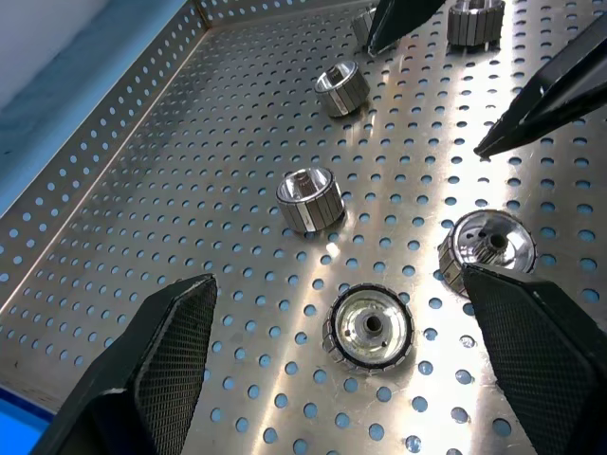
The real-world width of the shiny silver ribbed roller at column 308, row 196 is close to 1.4 inches.
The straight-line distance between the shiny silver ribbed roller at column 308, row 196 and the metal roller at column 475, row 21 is 7.3 inches.
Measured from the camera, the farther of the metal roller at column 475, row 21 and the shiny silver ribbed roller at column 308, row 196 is the metal roller.
